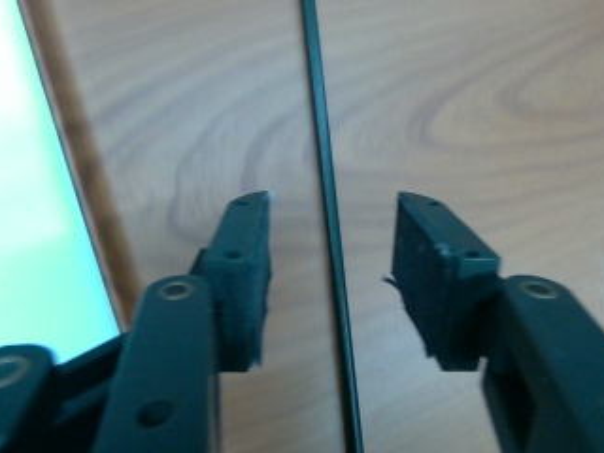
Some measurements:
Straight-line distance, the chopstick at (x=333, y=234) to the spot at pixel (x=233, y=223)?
7.0 cm
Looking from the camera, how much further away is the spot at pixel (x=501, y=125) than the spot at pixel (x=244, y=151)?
2.3 cm
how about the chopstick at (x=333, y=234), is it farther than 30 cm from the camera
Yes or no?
no
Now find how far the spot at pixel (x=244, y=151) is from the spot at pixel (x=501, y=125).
11.3 cm
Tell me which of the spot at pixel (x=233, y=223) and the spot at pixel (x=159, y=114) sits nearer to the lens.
the spot at pixel (x=233, y=223)
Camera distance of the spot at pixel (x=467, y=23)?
18.4 cm
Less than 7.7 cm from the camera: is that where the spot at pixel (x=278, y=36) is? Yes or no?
no
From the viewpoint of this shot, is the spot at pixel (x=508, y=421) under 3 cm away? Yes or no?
no
